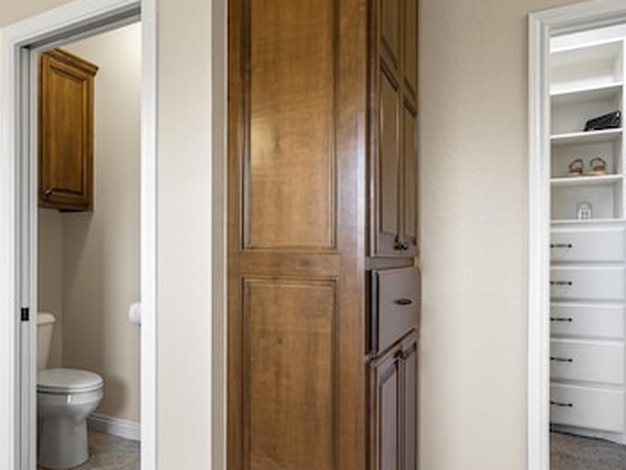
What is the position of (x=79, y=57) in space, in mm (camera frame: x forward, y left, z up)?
(3121, 1490, 1124)

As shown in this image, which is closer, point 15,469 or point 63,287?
point 15,469

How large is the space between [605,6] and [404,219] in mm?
1071

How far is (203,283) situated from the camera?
162 centimetres

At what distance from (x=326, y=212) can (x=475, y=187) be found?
0.99 metres

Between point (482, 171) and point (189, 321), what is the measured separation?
1.39m

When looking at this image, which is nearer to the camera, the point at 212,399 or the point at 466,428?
the point at 212,399

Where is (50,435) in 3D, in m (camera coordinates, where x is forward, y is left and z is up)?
(2.52, 1.41, -1.08)

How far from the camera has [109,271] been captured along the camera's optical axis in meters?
3.16

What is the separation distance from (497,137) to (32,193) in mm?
1967

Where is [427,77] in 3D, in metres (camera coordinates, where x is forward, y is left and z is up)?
(2.40, -0.47, 0.68)

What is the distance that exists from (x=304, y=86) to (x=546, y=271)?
127 cm

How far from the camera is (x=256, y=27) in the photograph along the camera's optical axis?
1.67 metres

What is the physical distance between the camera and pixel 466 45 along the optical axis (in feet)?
7.70

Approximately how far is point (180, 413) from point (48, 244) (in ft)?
6.99

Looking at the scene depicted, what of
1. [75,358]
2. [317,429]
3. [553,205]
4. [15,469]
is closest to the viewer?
[317,429]

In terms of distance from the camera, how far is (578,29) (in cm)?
226

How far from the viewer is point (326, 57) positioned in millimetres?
1575

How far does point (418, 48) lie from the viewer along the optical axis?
2.41 m

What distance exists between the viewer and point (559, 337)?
354 cm

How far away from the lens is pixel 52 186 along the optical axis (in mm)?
2889

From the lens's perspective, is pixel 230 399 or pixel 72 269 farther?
pixel 72 269

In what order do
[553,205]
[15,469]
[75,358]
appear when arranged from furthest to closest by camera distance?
1. [553,205]
2. [75,358]
3. [15,469]
